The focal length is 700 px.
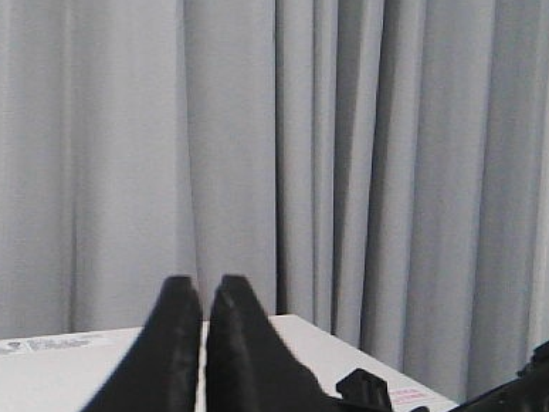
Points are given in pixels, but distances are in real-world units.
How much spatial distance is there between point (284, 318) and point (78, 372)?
217mm

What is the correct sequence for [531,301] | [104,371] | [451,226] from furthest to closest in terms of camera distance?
[531,301] > [451,226] > [104,371]

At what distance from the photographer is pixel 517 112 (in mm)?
908

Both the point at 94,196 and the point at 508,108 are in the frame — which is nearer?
the point at 94,196

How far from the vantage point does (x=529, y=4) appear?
89.3 cm

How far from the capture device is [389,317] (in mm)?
839

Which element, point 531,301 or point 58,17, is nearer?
point 58,17

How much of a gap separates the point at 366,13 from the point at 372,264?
0.29 metres

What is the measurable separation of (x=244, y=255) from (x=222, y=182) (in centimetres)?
8.1

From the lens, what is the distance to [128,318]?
651 mm

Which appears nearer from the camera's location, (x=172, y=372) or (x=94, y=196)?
(x=172, y=372)

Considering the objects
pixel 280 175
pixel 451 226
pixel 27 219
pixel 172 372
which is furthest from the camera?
pixel 451 226

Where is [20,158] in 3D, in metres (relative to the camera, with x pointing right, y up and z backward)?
(-0.216, 0.040, -0.581)

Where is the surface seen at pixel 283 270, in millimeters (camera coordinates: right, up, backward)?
(8, -68, -766)

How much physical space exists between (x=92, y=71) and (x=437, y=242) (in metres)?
0.47

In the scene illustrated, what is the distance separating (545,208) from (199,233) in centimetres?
48.5

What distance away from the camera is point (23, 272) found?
59.7 centimetres

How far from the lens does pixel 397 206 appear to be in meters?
0.82

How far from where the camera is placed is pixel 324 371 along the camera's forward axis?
514 millimetres

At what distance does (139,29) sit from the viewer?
2.025ft

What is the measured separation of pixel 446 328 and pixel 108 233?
455 mm

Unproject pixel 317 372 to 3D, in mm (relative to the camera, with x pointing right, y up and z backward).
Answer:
(28, -115, -510)

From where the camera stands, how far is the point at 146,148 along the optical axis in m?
0.63
